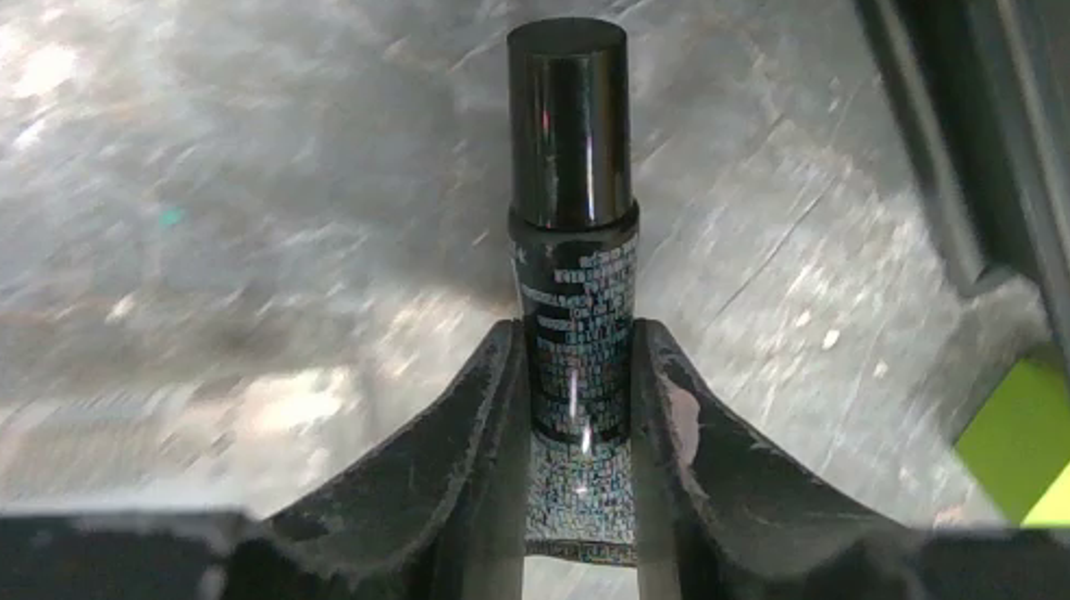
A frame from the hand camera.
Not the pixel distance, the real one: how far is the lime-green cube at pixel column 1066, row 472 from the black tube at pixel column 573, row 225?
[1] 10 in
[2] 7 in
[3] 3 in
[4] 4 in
[4]

